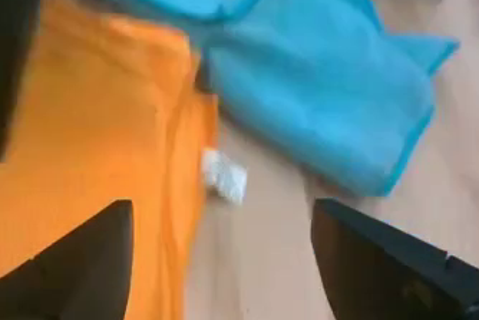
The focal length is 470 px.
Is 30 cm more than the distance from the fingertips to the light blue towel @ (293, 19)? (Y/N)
Y
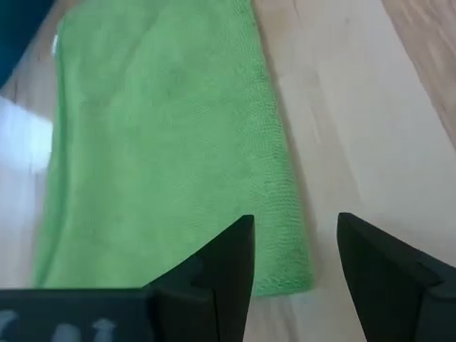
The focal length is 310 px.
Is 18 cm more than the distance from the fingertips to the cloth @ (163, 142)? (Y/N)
Y
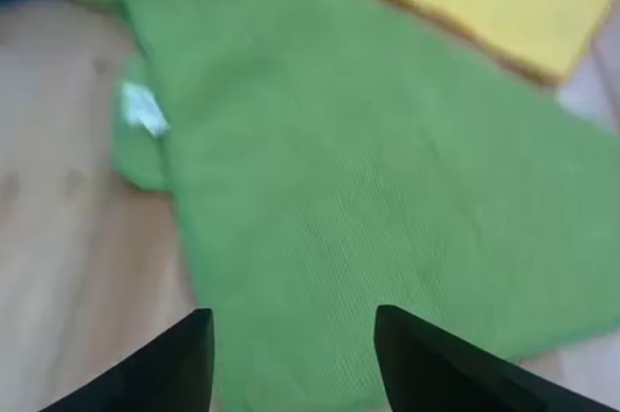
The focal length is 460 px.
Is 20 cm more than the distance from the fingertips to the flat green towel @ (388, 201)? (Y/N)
Y
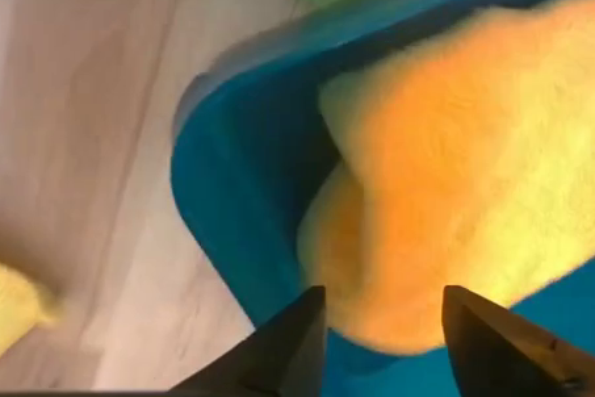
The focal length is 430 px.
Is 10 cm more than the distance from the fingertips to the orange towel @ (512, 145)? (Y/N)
Y
